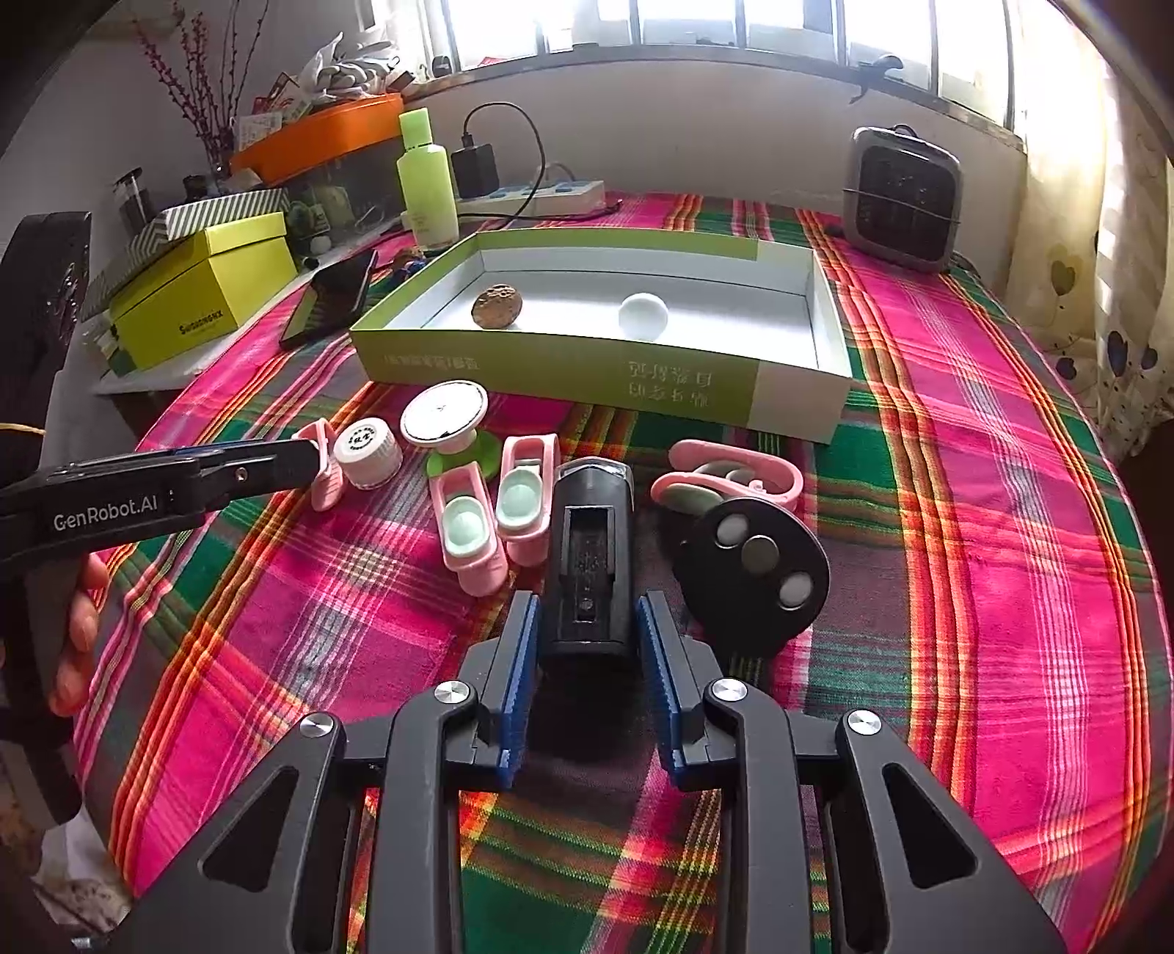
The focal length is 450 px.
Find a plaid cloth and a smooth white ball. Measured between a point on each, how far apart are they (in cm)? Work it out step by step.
Plaid cloth: at (234, 610), depth ≈ 14.4 cm
Smooth white ball: at (642, 312), depth ≈ 21.2 cm
Gap across the image ≈ 22.5 cm
Depth gap = 21.2 - 14.4 = 6.8 cm
Distance = sqrt(gap across the image^2 + depth gap^2) = sqrt(22.5^2 + 6.8^2) = 23.5 cm
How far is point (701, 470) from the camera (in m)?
0.150
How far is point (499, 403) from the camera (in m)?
0.206
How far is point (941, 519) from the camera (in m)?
0.138
